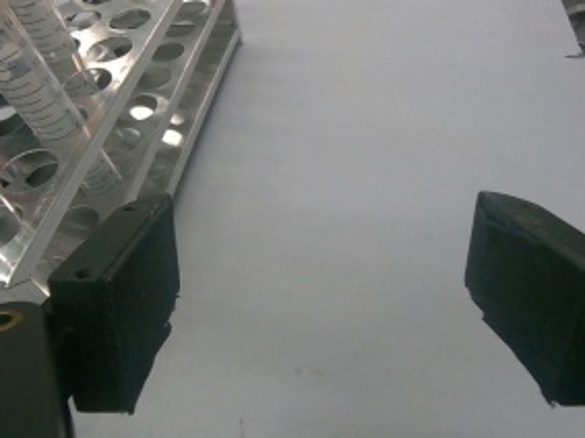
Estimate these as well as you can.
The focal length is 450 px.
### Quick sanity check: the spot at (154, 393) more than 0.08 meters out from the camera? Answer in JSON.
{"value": true}

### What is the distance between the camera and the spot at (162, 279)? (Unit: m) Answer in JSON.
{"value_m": 0.09}

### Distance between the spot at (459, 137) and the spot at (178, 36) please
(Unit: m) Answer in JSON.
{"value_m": 0.16}

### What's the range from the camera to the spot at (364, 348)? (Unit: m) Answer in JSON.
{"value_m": 0.17}

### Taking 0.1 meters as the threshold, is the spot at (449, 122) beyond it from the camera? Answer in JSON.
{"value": true}

